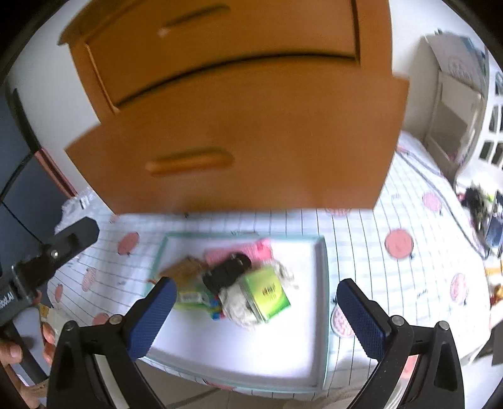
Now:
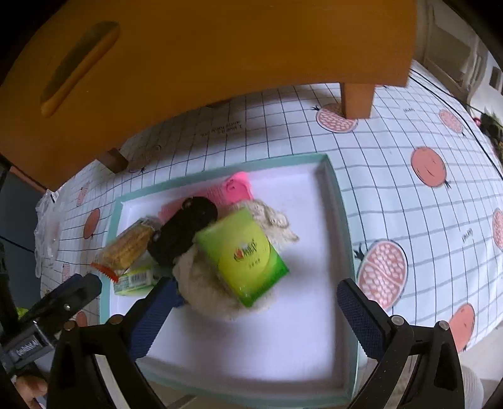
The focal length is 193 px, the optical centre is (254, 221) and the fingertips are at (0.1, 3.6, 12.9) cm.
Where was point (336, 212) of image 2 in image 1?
[324, 274]
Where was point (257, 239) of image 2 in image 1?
[275, 284]
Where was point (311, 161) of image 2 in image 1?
[313, 240]
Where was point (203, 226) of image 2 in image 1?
[243, 272]
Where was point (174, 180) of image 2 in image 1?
[215, 233]
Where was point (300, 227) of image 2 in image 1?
[300, 280]
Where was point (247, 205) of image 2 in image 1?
[270, 262]
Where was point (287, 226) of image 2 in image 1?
[292, 278]
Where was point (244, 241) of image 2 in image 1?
[269, 284]
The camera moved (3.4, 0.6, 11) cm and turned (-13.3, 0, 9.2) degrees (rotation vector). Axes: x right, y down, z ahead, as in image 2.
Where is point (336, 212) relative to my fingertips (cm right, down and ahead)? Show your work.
In image 1: (324, 274)
Lens distortion: too large to triangulate
Estimated depth ≈ 17.1 cm
Right of the camera ≈ 7.8 cm
Down from the camera ≈ -0.8 cm
From the fingertips = (right, down, depth) − fingertips = (7.8, -0.8, 17.1) − (0.1, 3.6, 12.9) = (7.7, -4.4, 4.2) cm
If I closed now, would that point be between the fingertips? no
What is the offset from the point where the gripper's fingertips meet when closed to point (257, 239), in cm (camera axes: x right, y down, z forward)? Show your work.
In image 1: (275, 284)
Lens distortion: too large to triangulate
Estimated depth ≈ 14.4 cm
Right of the camera = (x − centre x) × depth ÷ focal length = (257 − 254) × 14.4 ÷ 193 = 0.2 cm
Down from the camera = (y − centre y) × depth ÷ focal length = (239 − 221) × 14.4 ÷ 193 = 1.3 cm
From the fingertips = (right, down, depth) − fingertips = (0.2, 1.3, 14.4) − (0.1, 3.6, 12.9) = (0.1, -2.3, 1.5) cm
If I closed now, would that point be between the fingertips? no
